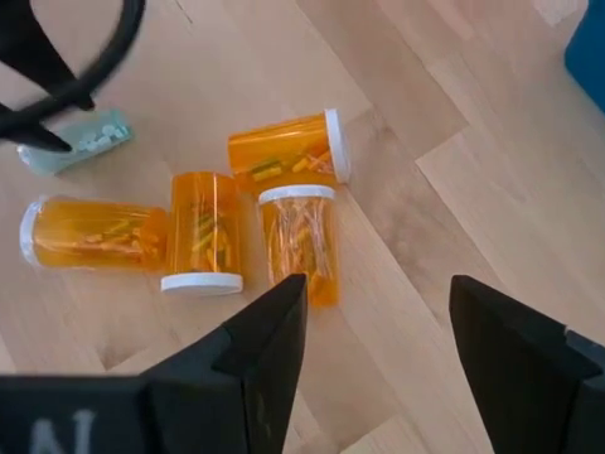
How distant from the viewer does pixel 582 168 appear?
0.821 ft

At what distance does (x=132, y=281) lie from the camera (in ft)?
0.881

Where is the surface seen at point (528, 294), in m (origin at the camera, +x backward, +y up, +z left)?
(-0.238, -0.042, -0.139)

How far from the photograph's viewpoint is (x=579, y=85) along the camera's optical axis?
0.857 feet

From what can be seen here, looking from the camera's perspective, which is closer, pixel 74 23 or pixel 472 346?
pixel 472 346

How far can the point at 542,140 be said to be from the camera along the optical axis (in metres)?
0.257

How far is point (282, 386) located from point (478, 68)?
26.7 centimetres

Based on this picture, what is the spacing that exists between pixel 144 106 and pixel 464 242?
235 mm

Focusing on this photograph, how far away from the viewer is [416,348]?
0.240m

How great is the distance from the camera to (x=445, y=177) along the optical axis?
0.851ft

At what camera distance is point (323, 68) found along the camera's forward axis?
285mm

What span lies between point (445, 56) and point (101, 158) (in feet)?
0.810

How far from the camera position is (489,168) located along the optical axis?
25.7 centimetres

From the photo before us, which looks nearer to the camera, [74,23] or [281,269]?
[281,269]

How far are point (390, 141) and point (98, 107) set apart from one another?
0.203 m

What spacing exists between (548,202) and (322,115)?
0.509ft

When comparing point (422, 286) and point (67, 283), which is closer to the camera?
point (422, 286)

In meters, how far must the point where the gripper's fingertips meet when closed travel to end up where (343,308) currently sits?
0.146

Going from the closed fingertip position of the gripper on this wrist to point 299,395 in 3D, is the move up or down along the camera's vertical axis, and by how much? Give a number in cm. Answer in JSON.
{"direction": "down", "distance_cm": 8.1}

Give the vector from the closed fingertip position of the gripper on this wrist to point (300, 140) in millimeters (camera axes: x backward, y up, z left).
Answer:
(-129, 68, 21)

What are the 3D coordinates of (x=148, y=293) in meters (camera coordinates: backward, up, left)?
(-0.266, -0.042, 0.096)

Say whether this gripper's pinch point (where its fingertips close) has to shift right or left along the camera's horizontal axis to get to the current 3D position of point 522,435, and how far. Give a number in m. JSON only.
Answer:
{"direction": "right", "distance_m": 0.018}

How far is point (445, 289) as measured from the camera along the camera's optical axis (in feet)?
0.803

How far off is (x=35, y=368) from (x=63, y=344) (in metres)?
0.021

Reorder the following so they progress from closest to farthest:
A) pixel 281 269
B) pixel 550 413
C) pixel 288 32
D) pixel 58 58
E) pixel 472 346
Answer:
pixel 550 413 < pixel 472 346 < pixel 281 269 < pixel 58 58 < pixel 288 32

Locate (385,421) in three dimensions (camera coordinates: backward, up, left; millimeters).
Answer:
(-234, -114, -48)

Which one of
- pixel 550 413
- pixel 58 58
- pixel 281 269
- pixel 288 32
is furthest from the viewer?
pixel 288 32
